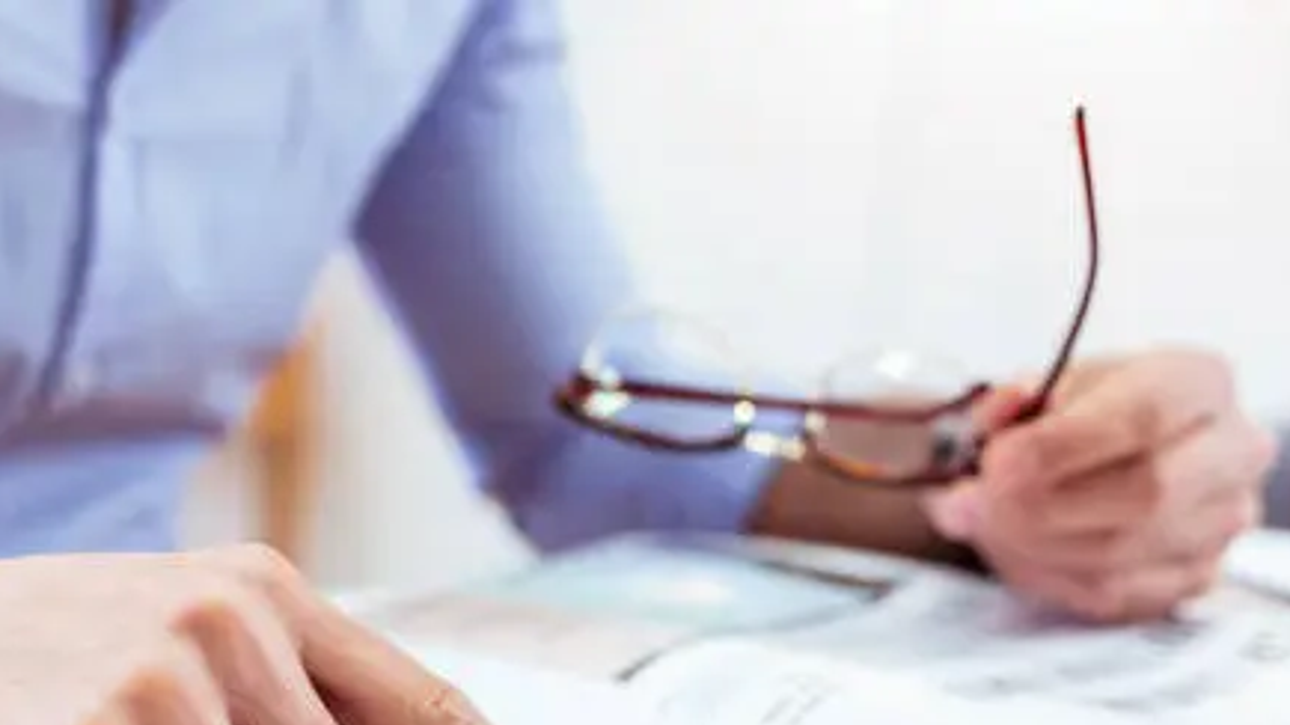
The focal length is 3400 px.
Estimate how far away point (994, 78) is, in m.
1.226
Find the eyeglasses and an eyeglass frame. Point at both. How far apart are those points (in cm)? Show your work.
Eyeglasses: at (830, 429), depth ≈ 91.2 cm
Eyeglass frame: at (812, 411), depth ≈ 90.6 cm
Difference in the image plane ≈ 0.7 cm
Depth difference = 91.2 − 90.6 = 0.6 cm
Total distance = √(difference in the image plane² + depth difference²) = √(0.7² + 0.6²) = 0.9 cm
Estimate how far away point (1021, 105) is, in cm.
121.6
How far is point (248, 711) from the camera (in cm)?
60.7
